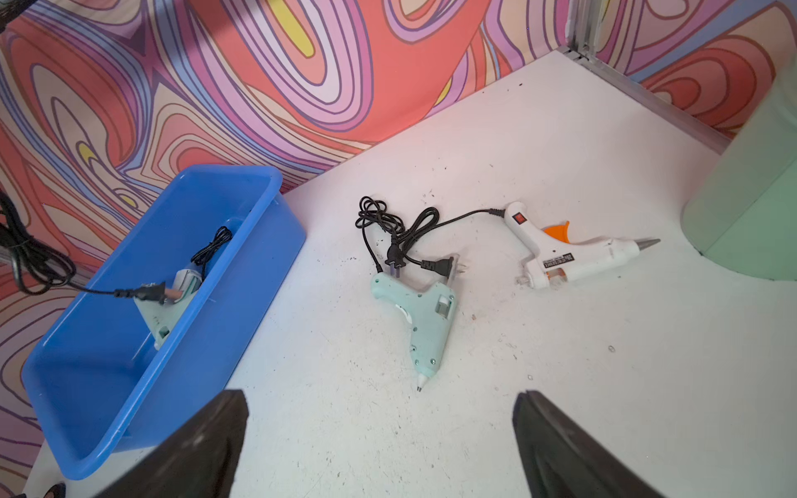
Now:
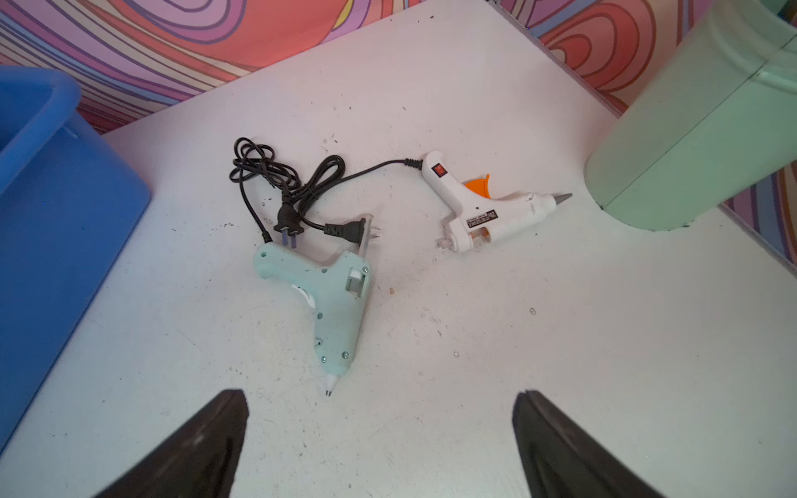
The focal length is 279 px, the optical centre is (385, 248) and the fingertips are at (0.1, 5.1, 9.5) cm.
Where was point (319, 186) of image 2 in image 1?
[419, 231]
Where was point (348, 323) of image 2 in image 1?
[436, 337]
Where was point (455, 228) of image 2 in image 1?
[532, 268]
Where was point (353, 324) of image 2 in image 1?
[440, 339]
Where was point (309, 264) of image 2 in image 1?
[408, 290]
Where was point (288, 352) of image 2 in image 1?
[390, 355]
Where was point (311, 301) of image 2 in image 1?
[409, 318]
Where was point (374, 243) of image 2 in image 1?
[460, 277]
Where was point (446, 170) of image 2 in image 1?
[525, 218]
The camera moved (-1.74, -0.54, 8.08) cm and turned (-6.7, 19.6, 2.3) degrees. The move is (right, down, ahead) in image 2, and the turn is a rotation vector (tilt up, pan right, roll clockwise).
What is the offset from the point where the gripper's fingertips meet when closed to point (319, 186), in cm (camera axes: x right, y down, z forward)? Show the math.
Same point in image 1: (419, 231)
Lens distortion: small, but non-square pixels can throw off triangulation
Depth ≈ 31.7 cm
Right of the camera ≈ -7.4 cm
Down from the camera ≈ -6.6 cm
Offset = (right, down, depth) − fingertips = (-7.4, -6.6, 31.7) − (0.1, 5.1, 9.5) = (-7.5, -11.7, 22.2) cm
Would the fingertips close on that exact spot? no
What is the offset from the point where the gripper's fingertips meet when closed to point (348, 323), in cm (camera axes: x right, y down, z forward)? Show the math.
Same point in image 1: (436, 337)
Lens distortion: small, but non-square pixels can throw off triangulation
Depth ≈ 24.3 cm
Right of the camera ≈ -3.2 cm
Down from the camera ≈ 6.1 cm
Offset = (right, down, depth) − fingertips = (-3.2, 6.1, 24.3) − (0.1, 5.1, 9.5) = (-3.3, 1.0, 14.8) cm
Would the fingertips close on that exact spot? no
